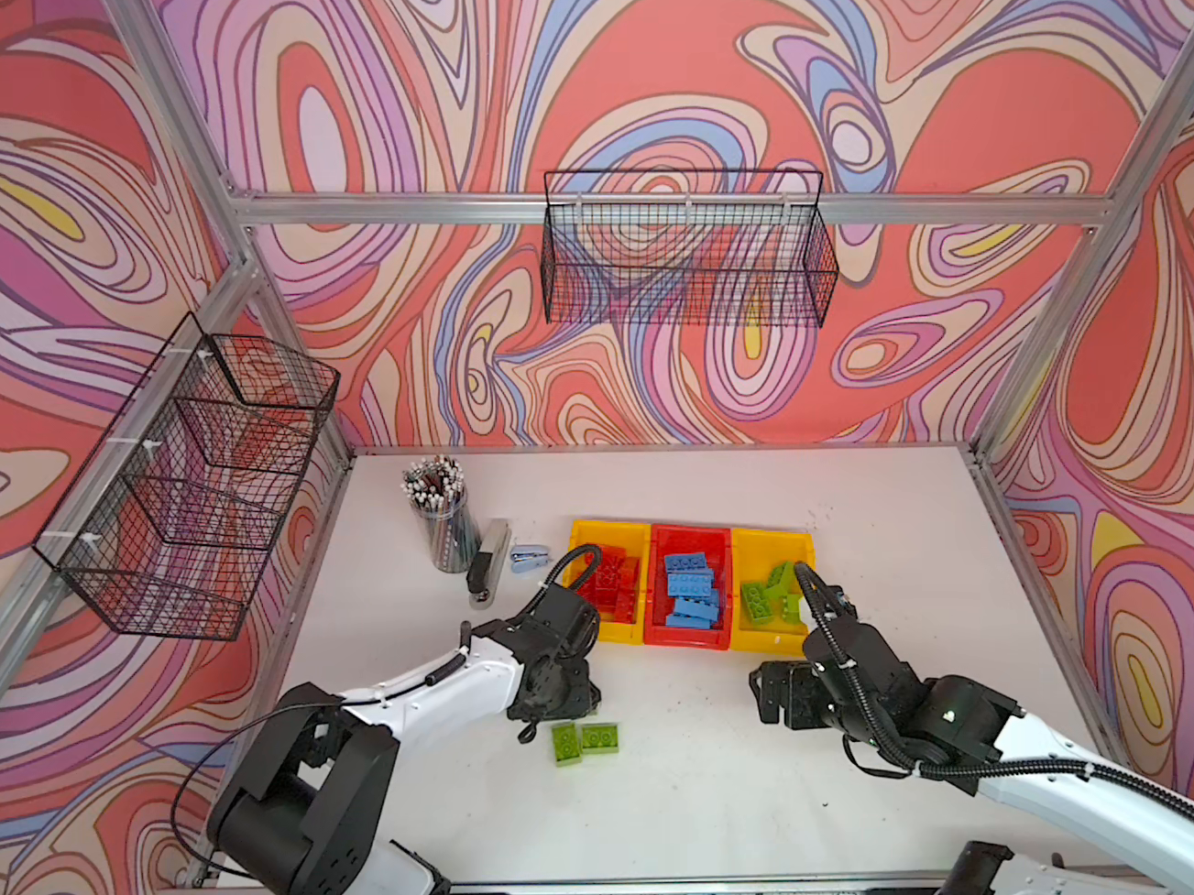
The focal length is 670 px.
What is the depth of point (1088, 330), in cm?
101.8
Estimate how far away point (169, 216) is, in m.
0.827
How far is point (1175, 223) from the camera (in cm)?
85.2
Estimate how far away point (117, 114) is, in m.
0.763
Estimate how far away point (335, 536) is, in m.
1.135
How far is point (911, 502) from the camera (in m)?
1.183
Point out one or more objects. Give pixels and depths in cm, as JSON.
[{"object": "blue brick", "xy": [684, 571], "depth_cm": 104.6}, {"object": "blue brick under green", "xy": [699, 589], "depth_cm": 99.8}, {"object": "blue brick", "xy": [694, 611], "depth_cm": 97.7}, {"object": "green brick square", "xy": [594, 737], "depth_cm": 87.6}, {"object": "red middle bin", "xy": [667, 540], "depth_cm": 106.6}, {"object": "cup of pencils", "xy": [436, 485], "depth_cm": 95.1}]
